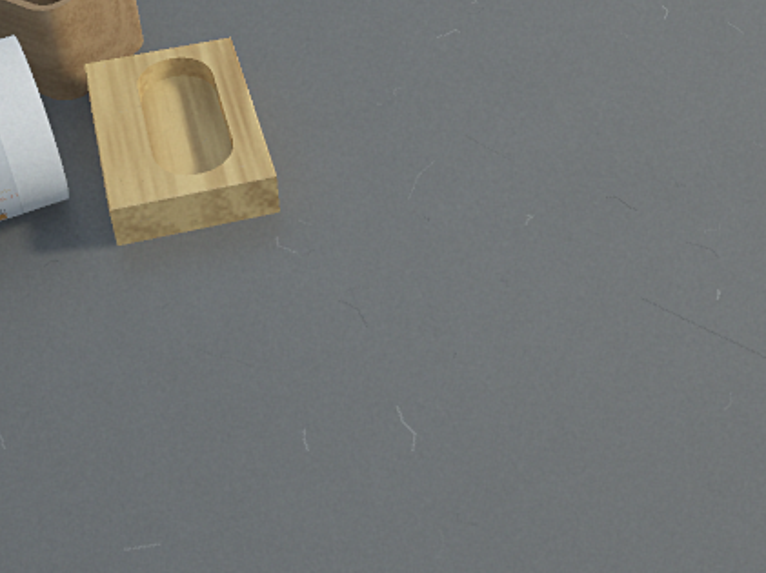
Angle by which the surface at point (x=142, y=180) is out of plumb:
90 degrees
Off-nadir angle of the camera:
41 degrees
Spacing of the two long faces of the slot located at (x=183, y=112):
3 centimetres
